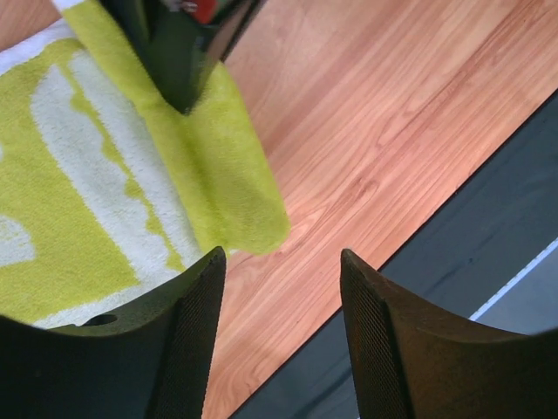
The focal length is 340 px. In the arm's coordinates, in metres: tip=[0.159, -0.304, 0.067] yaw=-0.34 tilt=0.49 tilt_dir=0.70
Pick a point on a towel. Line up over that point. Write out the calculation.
Towel: pixel (105, 192)
Spot straight below the gripper: (265, 222)
Error right in the image ≈ -0.078 m
Error up in the image ≈ 0.019 m
Image right, in the arm's axes = (cos(yaw), sin(yaw)) = (cos(-0.34), sin(-0.34)) = (0.943, -0.333)
Image up, in the arm's axes = (-sin(yaw), cos(yaw)) = (0.333, 0.943)
Move = error right × image right + error up × image up = -0.078 × (0.943, -0.333) + 0.019 × (0.333, 0.943) = (-0.067, 0.044) m
Target = tip + move = (0.159, -0.304) + (-0.067, 0.044) = (0.092, -0.260) m
Distance to move = √((-0.067)² + 0.044²) = 0.080 m
Lined up before the move (within 0.02 m)? 0.080 ≥ 0.02, so no
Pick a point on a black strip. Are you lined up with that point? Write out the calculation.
Black strip: pixel (453, 227)
Spot straight below the gripper: (265, 222)
Error right in the image ≈ 0.146 m
Error up in the image ≈ -0.035 m
Image right, in the arm's axes = (cos(yaw), sin(yaw)) = (cos(-0.34), sin(-0.34)) = (0.943, -0.333)
Image up, in the arm's axes = (-sin(yaw), cos(yaw)) = (0.333, 0.943)
Move = error right × image right + error up × image up = 0.146 × (0.943, -0.333) + (-0.035) × (0.333, 0.943) = (0.126, -0.082) m
Target = tip + move = (0.159, -0.304) + (0.126, -0.082) = (0.285, -0.386) m
Distance to move = √(0.126² + (-0.082)²) = 0.150 m
Lined up (within 0.02 m)? 0.150 ≥ 0.02, so no
